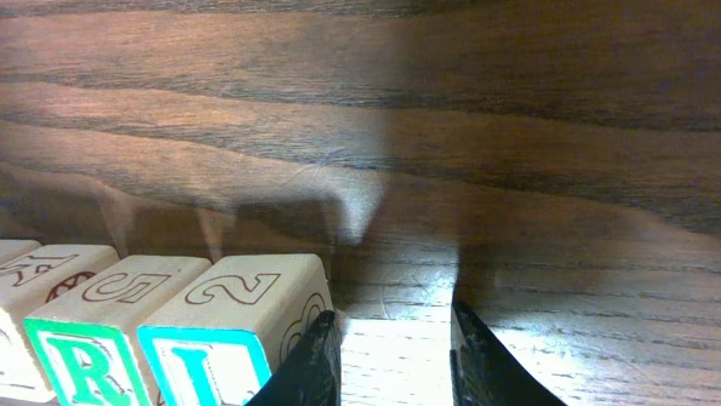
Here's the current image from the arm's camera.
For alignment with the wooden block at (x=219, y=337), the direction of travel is left.
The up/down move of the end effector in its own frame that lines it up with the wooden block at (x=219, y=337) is 16 mm up.
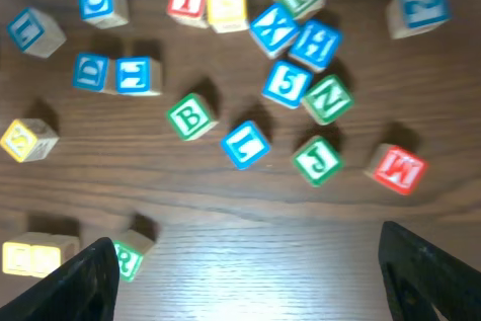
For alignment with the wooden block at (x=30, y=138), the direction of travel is left.
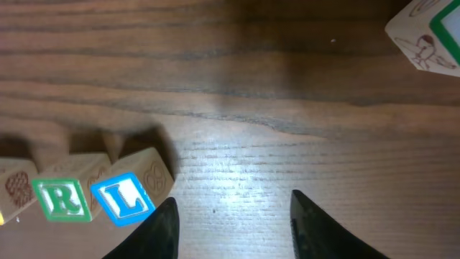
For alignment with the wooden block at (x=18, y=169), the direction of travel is left.
